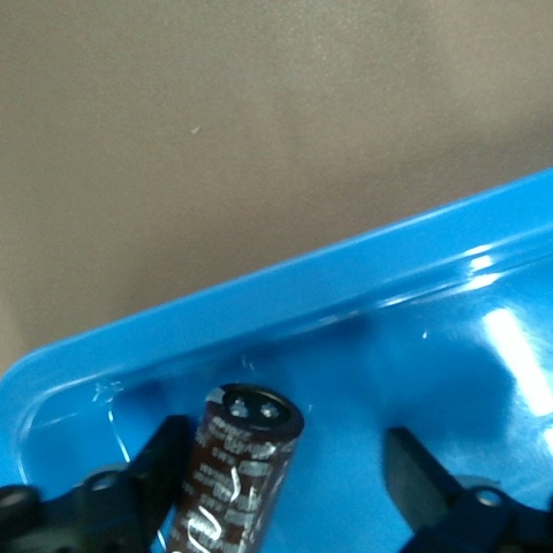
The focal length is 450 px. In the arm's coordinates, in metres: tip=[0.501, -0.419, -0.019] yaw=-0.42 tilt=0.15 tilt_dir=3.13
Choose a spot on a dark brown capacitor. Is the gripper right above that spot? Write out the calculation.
Dark brown capacitor: pixel (240, 472)
Going straight down, the gripper lands at: (289, 450)
Error right in the picture ≈ -0.004 m
Error up in the picture ≈ 0.017 m, ignoring height (the point only appears below the landing spot because of the viewpoint)
Picture right, in the arm's axes = (cos(yaw), sin(yaw)) = (cos(-0.42), sin(-0.42)) = (0.913, -0.408)
Picture up, in the arm's axes = (-sin(yaw), cos(yaw)) = (0.408, 0.913)
Move = error right × picture right + error up × picture up = -0.004 × (0.913, -0.408) + 0.017 × (0.408, 0.913) = (0.003, 0.017) m
New position = tip + move = (0.501, -0.419) + (0.003, 0.017) = (0.504, -0.402) m
Distance to move = √(0.003² + 0.017²) = 0.017 m
Lined up (within 0.02 m)? 0.017 < 0.02, so yes
